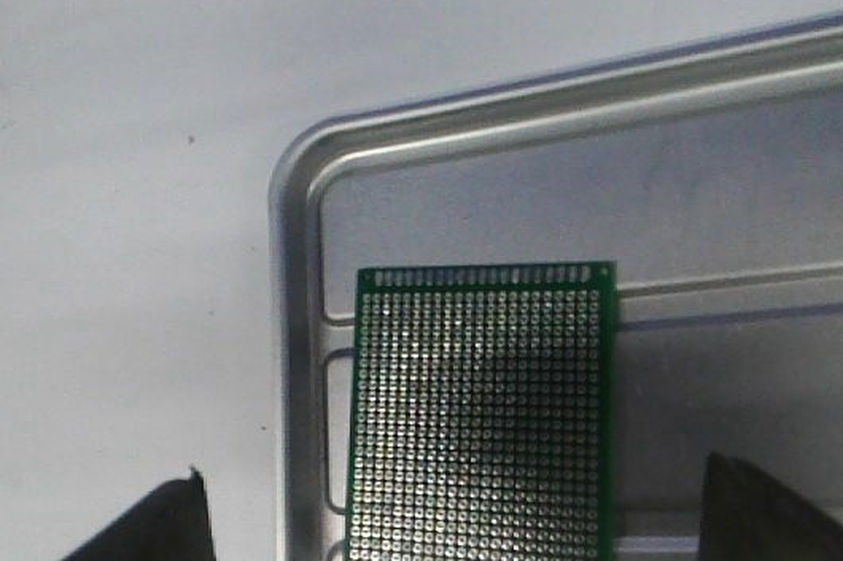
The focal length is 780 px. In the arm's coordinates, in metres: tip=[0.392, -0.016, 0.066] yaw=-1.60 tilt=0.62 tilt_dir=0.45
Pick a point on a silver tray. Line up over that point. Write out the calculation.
Silver tray: at (295, 428)
Spot straight below the gripper: (540, 505)
Offset right in the image: about -0.058 m
Offset up in the image: about 0.018 m
Image right, in the arm's axes = (cos(yaw), sin(yaw)) = (cos(-1.60), sin(-1.60)) = (-0.029, -1.000)
Image up, in the arm's axes = (-sin(yaw), cos(yaw)) = (1.000, -0.029)
Move = offset right * image right + offset up * image up = -0.058 * (-0.029, -1.000) + 0.018 * (1.000, -0.029) = (0.020, 0.057) m
Goal = tip + move = (0.392, -0.016) + (0.020, 0.057) = (0.412, 0.041) m
Distance to move = sqrt(0.020^2 + 0.057^2) = 0.060 m
Already lined up (within 0.02 m)? 0.060 >= 0.02, so no
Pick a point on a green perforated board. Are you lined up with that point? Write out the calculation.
Green perforated board: at (482, 455)
Spot straight below the gripper: (540, 505)
Offset right in the image: about -0.012 m
Offset up in the image: about 0.012 m
Image right, in the arm's axes = (cos(yaw), sin(yaw)) = (cos(-1.60), sin(-1.60)) = (-0.029, -1.000)
Image up, in the arm's axes = (-sin(yaw), cos(yaw)) = (1.000, -0.029)
Move = offset right * image right + offset up * image up = -0.012 * (-0.029, -1.000) + 0.012 * (1.000, -0.029) = (0.012, 0.012) m
Goal = tip + move = (0.392, -0.016) + (0.012, 0.012) = (0.404, -0.004) m
Distance to move = sqrt(0.012^2 + 0.012^2) = 0.017 m
Lined up (within 0.02 m)? 0.017 < 0.02, so yes
